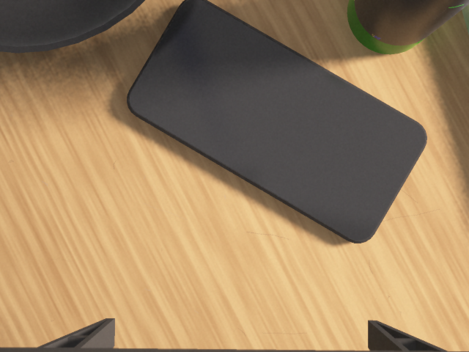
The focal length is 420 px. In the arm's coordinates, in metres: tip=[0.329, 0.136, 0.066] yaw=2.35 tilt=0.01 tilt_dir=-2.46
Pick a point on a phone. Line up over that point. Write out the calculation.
Phone: at (277, 119)
Where the gripper would land: (240, 269)
Gap right in the image ≈ 0.019 m
Gap up in the image ≈ 0.081 m
Image right, in the arm's axes = (cos(yaw), sin(yaw)) = (cos(2.35), sin(2.35)) = (-0.703, 0.711)
Image up, in the arm's axes = (-sin(yaw), cos(yaw)) = (-0.711, -0.703)
Move = gap right × image right + gap up × image up = 0.019 × (-0.703, 0.711) + 0.081 × (-0.711, -0.703) = (-0.071, -0.043) m
Target = tip + move = (0.329, 0.136) + (-0.071, -0.043) = (0.258, 0.093) m
Length of the move = √((-0.071)² + (-0.043)²) = 0.083 m
Lined up before moving (within 0.02 m)? 0.083 ≥ 0.02, so no
